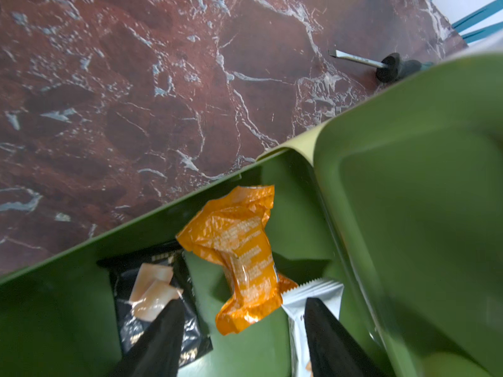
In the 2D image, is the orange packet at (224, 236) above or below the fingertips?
In the 2D image, the orange packet at (224, 236) is above the fingertips.
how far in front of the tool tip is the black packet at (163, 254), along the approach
About 3.2 centimeters along the axis.
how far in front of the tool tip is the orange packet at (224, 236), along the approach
About 4.3 centimeters along the axis.
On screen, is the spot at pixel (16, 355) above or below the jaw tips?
The spot at pixel (16, 355) appears below the jaw tips in the picture.
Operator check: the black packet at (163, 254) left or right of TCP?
Left, judging by the image.
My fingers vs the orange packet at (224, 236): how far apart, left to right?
Roughly 1.2 centimeters to the left.
